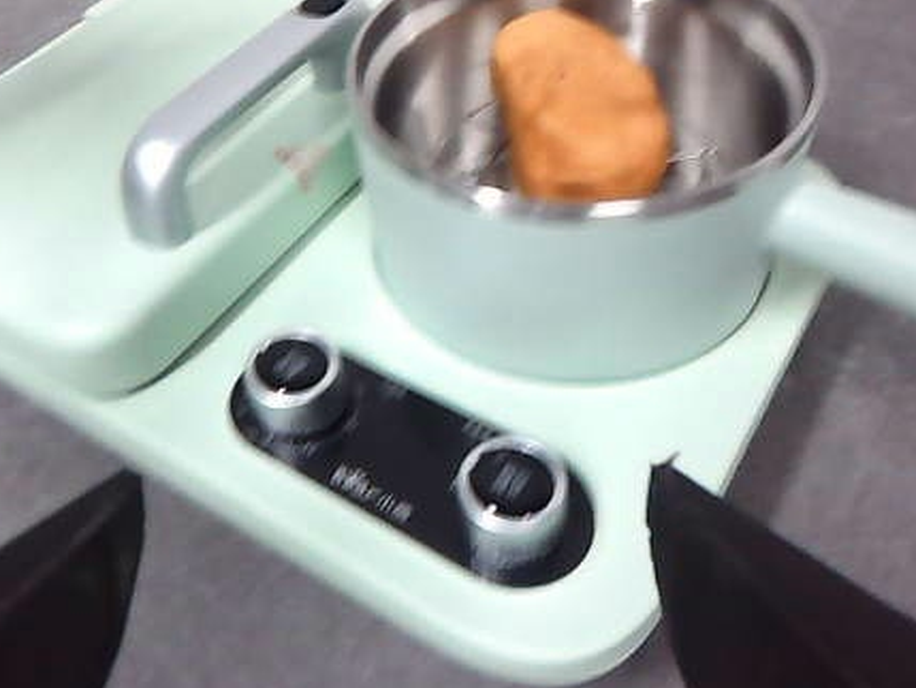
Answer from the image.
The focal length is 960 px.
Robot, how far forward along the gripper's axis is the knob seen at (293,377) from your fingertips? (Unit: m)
Looks like 0.186 meters.
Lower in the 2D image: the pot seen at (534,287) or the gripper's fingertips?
The gripper's fingertips are lower in the 2D image.
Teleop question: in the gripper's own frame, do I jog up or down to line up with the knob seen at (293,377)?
The gripper should go down.
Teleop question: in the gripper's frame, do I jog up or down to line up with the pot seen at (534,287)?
You'd move down.
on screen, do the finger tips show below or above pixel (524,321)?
In the picture, the finger tips are below pixel (524,321).
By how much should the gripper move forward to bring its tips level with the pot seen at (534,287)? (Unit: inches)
The pot seen at (534,287) is 6.9 inches ahead.
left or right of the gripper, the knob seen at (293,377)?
Looks like left.
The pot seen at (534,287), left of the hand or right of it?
I'm going with right.
